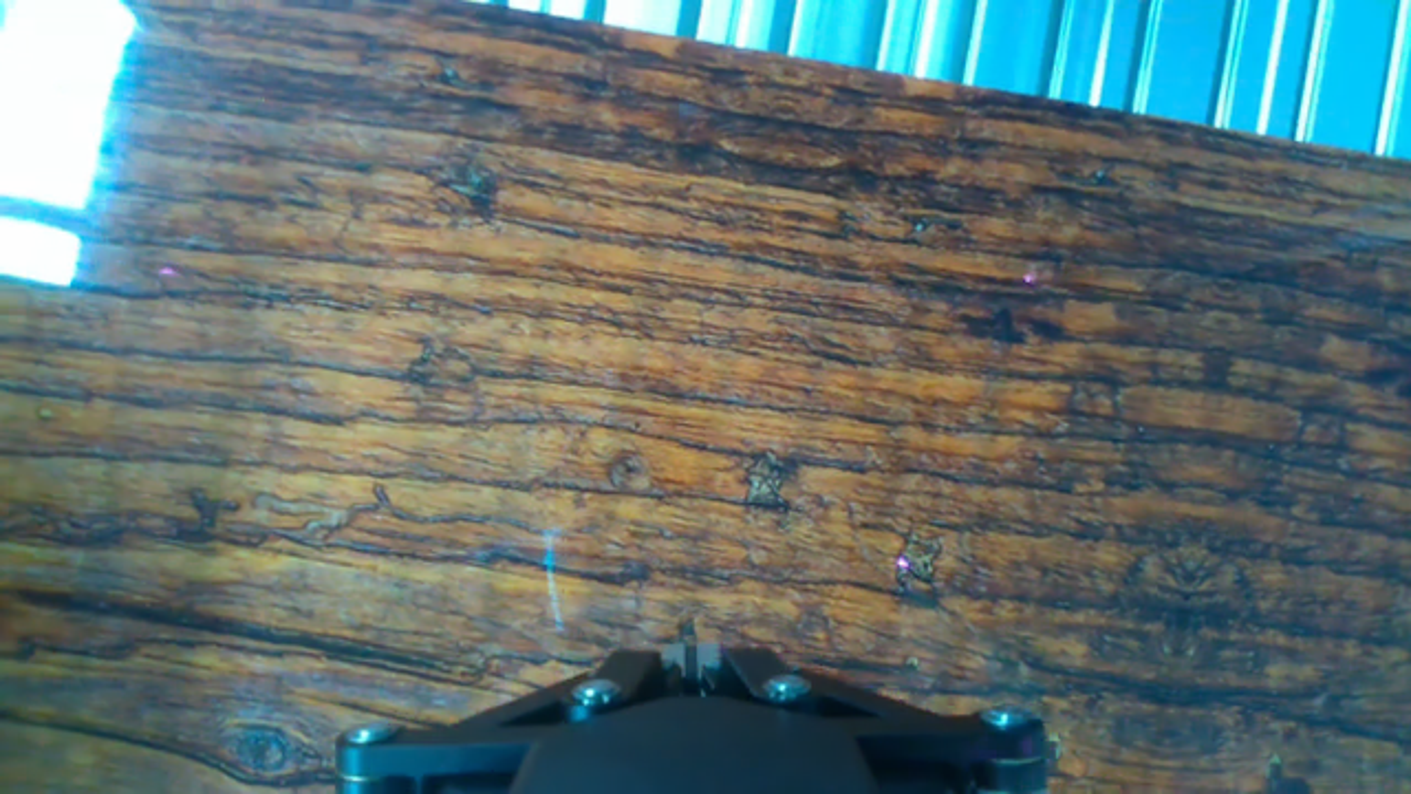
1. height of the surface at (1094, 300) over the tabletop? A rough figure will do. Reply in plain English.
It's 0 centimeters up.
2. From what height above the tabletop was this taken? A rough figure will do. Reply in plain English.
The camera is at 43 centimeters.
